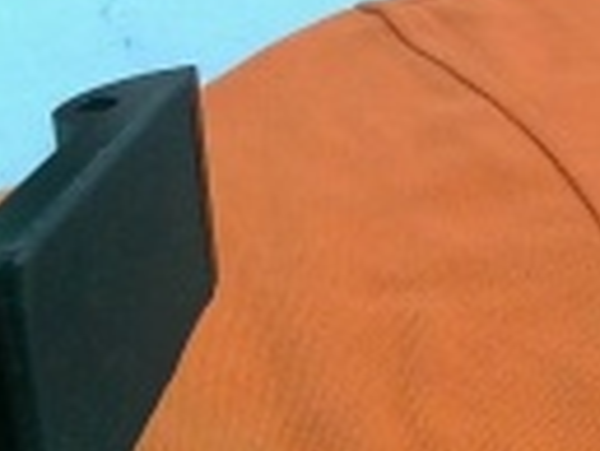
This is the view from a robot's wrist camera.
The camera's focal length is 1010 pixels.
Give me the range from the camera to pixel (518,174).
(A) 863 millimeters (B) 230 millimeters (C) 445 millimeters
B
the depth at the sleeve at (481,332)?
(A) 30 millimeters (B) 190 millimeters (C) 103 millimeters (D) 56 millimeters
B
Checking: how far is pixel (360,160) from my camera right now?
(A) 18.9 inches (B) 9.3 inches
B
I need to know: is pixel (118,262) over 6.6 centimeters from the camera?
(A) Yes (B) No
A
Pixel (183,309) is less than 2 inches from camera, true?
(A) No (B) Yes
A
